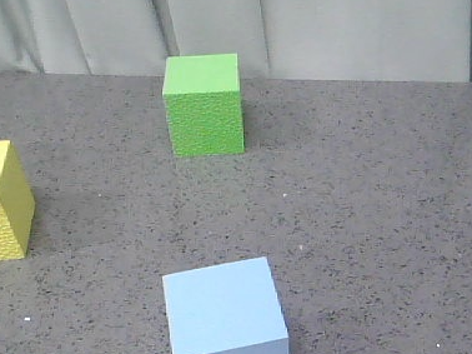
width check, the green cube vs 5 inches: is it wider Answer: no
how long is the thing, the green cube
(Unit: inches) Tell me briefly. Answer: I'd guess 3.3 inches.
